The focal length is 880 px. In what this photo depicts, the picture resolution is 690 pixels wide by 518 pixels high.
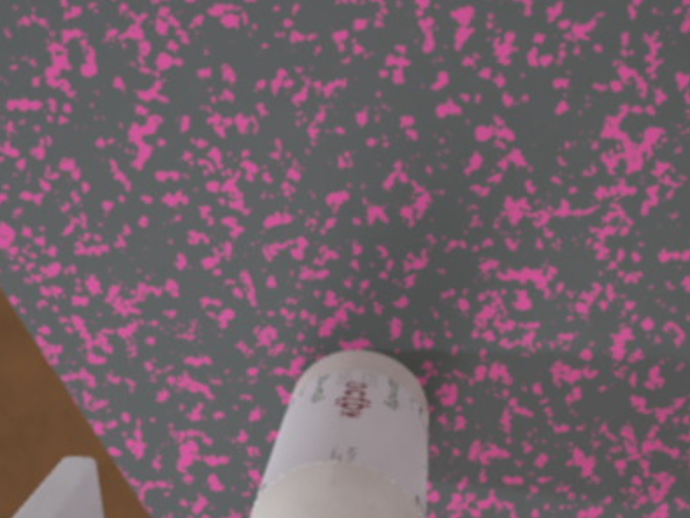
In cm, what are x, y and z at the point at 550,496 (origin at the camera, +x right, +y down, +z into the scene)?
(6.9, 8.0, 28.6)

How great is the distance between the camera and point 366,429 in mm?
229

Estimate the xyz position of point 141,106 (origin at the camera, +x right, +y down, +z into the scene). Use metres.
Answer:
(-0.057, -0.043, 0.259)

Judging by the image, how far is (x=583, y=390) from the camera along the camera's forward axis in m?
0.27

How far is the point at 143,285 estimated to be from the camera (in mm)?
276

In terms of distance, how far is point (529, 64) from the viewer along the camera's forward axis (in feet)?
0.80

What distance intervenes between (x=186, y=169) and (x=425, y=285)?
7.8cm

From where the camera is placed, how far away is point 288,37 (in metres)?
0.25

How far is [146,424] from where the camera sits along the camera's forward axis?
0.29 metres

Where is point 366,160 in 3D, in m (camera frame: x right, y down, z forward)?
(0.006, -0.028, 0.257)

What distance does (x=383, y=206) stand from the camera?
261mm

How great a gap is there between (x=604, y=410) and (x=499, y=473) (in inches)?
1.61

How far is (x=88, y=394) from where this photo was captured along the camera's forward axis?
0.29m

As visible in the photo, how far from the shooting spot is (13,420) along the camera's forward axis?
3.287 ft
